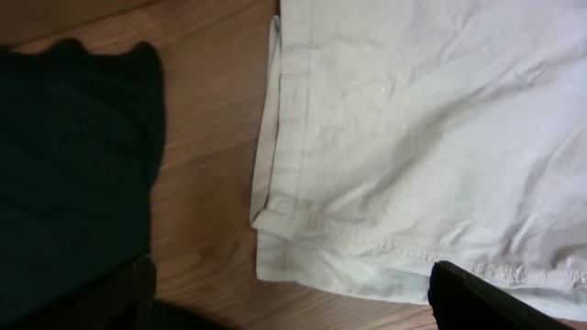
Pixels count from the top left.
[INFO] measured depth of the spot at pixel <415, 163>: 0.301 m.
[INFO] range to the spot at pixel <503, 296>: 0.069 m.
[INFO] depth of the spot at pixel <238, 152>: 0.302 m.
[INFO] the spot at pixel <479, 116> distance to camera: 0.303 m.
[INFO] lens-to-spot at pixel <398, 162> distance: 0.301 m.
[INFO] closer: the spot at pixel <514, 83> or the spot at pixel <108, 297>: The spot at pixel <108, 297>.
